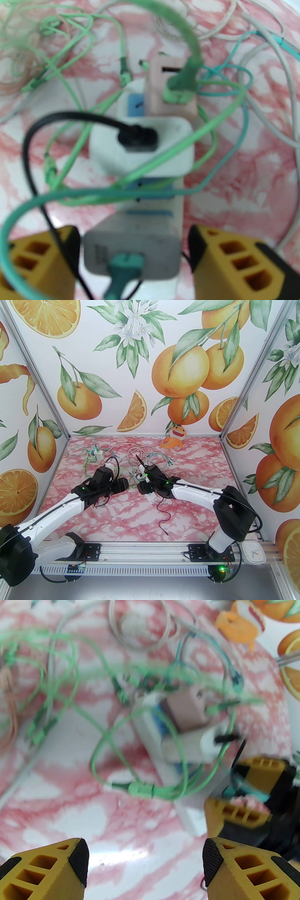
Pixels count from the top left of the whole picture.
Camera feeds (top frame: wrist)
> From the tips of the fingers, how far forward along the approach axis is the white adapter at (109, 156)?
0.015 meters
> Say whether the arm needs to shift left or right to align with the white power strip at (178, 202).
right
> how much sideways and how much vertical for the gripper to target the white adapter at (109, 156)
0.013 meters left, then 0.040 meters up
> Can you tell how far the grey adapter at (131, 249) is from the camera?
0.083 meters
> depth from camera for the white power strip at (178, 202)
0.134 meters
